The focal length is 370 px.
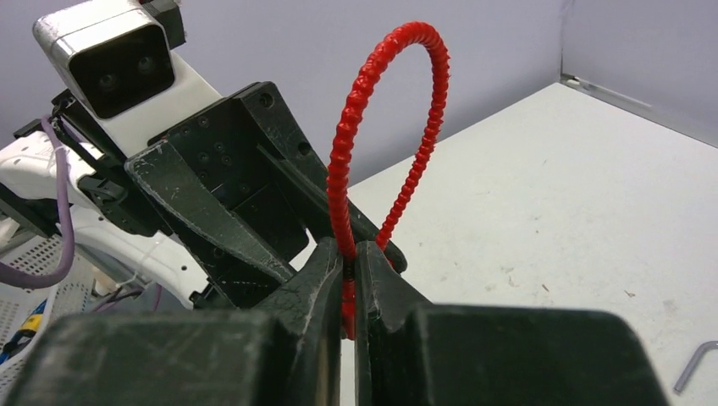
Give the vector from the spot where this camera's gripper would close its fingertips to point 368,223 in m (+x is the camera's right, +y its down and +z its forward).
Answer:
(0.009, -0.008, 0.035)

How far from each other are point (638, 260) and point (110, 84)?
57.8 cm

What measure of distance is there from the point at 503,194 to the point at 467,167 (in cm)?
10.2

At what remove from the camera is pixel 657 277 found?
0.44 metres

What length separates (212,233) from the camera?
0.548ft

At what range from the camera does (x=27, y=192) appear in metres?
0.40

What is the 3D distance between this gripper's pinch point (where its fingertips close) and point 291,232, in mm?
82

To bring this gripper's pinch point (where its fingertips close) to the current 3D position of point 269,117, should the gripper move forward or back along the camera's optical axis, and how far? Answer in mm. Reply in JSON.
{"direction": "forward", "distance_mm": 42}

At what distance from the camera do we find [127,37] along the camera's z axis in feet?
0.50

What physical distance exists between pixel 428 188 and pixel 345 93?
0.24 metres

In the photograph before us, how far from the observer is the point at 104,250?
18.54 inches

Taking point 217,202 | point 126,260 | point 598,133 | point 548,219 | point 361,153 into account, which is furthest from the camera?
point 361,153

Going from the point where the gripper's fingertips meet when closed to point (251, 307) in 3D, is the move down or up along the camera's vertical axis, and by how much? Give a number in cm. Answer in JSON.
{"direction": "down", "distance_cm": 3.9}

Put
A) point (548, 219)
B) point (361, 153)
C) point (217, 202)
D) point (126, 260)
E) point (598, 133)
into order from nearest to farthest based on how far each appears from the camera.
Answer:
1. point (217, 202)
2. point (126, 260)
3. point (548, 219)
4. point (598, 133)
5. point (361, 153)

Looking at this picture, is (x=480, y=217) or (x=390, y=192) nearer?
(x=480, y=217)

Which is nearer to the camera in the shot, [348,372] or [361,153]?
[348,372]

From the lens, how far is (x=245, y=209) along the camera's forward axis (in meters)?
0.20

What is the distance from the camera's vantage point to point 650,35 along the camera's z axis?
60.6cm

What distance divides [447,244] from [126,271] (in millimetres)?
606

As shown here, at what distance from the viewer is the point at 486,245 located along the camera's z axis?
22.09 inches

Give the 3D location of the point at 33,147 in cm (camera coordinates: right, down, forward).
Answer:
(-34.2, -5.8, 38.5)

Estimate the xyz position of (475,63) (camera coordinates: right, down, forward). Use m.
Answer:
(0.247, -0.290, 0.760)

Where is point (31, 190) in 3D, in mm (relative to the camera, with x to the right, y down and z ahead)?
(-352, -13, 393)

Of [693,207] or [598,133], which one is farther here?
[598,133]

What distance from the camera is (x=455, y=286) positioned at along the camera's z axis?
0.53 meters

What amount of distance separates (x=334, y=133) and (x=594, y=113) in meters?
0.50

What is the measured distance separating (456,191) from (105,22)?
59.3cm
